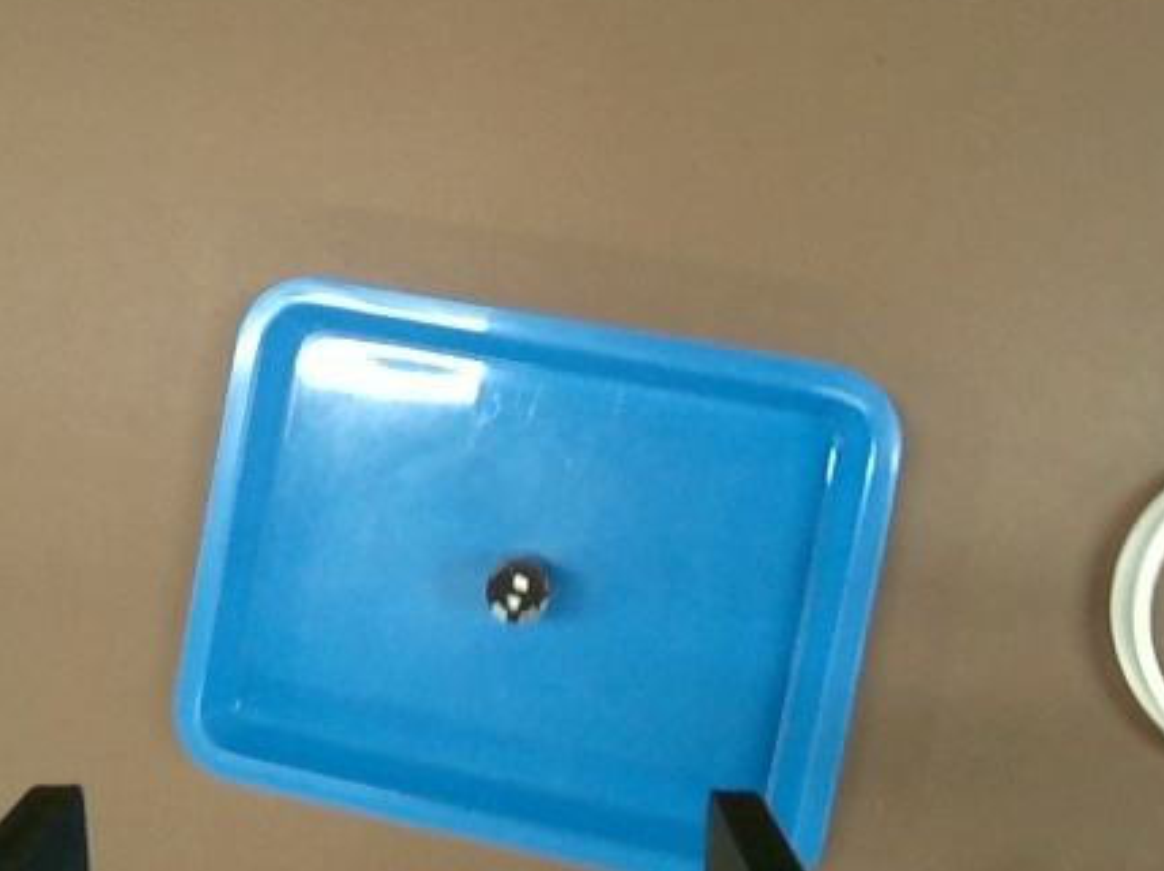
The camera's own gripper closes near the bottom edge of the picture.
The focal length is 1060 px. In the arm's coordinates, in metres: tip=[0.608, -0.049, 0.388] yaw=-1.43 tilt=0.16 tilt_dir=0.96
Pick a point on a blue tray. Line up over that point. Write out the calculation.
Blue tray: at (698, 492)
Going straight down, the gripper lands at: (527, 594)
Gap right in the image: about 0.086 m
Gap up in the image: about 0.046 m
Image right, in the arm's axes = (cos(yaw), sin(yaw)) = (cos(-1.43), sin(-1.43)) = (0.140, -0.990)
Image up, in the arm's axes = (-sin(yaw), cos(yaw)) = (0.990, 0.140)
Move = gap right * image right + gap up * image up = 0.086 * (0.140, -0.990) + 0.046 * (0.990, 0.140) = (0.058, -0.079) m
Target = tip + move = (0.608, -0.049) + (0.058, -0.079) = (0.666, -0.128) m
Distance to move = sqrt(0.058^2 + (-0.079)^2) = 0.098 m
Lined up already (within 0.02 m)? 0.098 >= 0.02, so no
